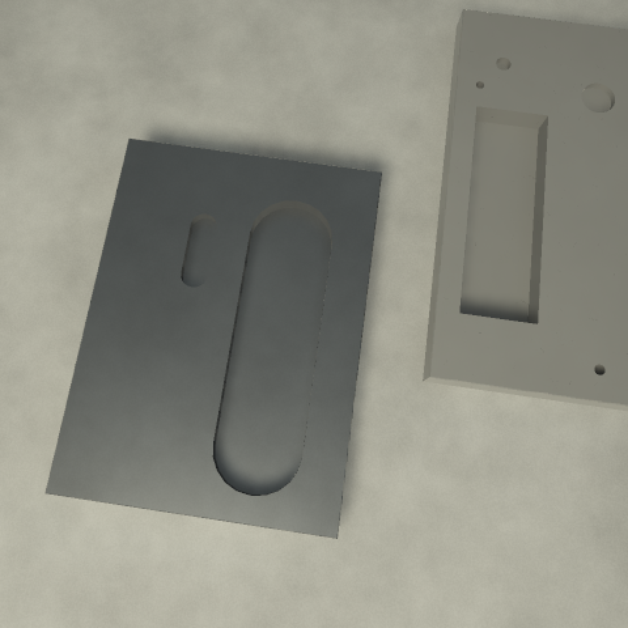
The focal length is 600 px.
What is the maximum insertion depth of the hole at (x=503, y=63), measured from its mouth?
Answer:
around 5 millimetres
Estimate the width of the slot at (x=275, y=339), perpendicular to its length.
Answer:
around 41 millimetres
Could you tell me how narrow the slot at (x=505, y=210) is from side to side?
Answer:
around 38 millimetres
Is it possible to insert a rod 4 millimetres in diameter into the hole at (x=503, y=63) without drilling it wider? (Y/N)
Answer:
Y
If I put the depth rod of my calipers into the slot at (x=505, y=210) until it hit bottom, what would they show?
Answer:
around 14 millimetres
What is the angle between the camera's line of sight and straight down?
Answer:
around 14°
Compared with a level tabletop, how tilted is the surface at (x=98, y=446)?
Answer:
around 0°
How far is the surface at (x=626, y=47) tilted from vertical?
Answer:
around 90°
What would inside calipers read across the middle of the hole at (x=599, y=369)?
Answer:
around 5 millimetres
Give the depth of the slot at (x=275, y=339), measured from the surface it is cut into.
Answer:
around 9 millimetres
